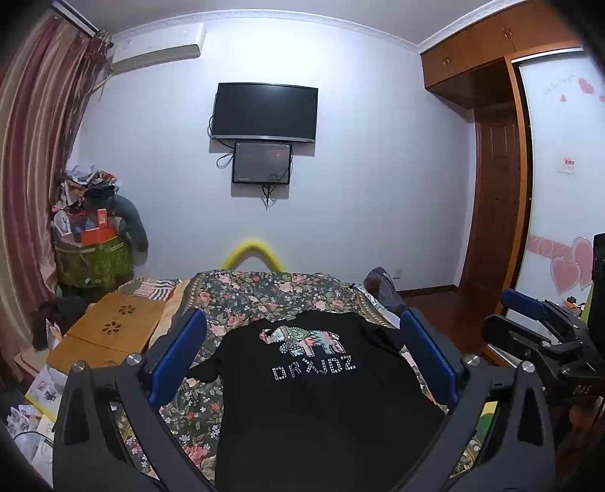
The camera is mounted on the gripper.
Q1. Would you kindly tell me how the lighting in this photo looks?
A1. Fairly soft and somewhat dim.

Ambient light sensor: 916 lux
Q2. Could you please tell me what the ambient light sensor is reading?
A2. The ambient light sensor is reading 916 lux.

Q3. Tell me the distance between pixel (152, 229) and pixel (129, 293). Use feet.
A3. 2.7 ft

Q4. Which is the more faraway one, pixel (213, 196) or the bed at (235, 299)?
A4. Pixel (213, 196)

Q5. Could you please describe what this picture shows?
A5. A bedroom with a black T-shirt laid out on a floral-covered bed, robot arms with blue parts on either side, and a screen mounted on the white wall behind.

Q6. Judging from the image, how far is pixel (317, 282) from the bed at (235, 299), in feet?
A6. 1.2 ft

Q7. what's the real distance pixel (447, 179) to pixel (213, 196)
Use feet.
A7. 6.9 ft

